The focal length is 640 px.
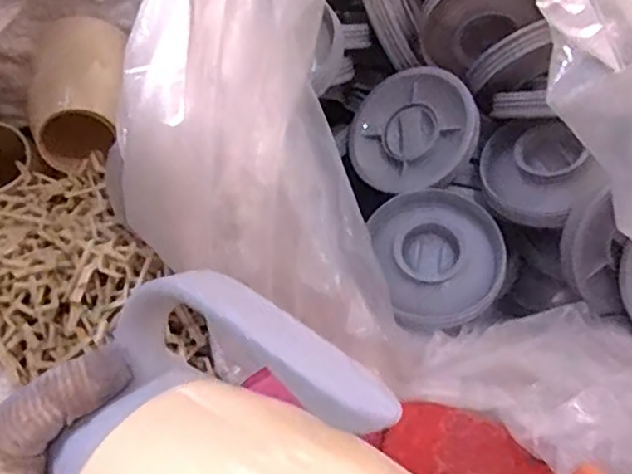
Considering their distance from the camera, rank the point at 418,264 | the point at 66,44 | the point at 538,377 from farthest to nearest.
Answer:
the point at 66,44 > the point at 418,264 > the point at 538,377

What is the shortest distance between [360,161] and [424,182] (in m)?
0.07

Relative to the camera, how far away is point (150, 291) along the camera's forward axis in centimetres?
26.8

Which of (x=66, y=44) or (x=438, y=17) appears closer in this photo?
(x=438, y=17)

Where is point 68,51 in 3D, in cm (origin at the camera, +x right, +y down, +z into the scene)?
(-30.9, -23.1, 80.1)

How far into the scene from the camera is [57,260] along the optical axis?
2.176ft

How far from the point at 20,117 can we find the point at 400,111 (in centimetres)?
58.3

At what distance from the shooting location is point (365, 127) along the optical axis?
2.214 feet

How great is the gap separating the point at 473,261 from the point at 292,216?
185 millimetres

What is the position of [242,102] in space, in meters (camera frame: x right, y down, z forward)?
(-0.058, -0.106, 0.505)

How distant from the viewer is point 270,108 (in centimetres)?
51.1

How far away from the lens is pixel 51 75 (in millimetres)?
796

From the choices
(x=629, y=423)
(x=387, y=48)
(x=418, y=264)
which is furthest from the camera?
(x=387, y=48)

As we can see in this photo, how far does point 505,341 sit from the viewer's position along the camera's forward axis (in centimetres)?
51.9

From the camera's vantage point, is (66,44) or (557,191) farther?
(66,44)

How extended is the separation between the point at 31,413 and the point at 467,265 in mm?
414

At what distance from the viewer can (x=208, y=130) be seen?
51.4cm

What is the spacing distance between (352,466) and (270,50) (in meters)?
0.34

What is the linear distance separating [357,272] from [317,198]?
0.230ft

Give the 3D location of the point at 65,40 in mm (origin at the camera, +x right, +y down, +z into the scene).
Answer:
(-315, -247, 806)

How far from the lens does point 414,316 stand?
0.57 m

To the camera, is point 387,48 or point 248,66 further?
point 387,48

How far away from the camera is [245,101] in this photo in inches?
19.90
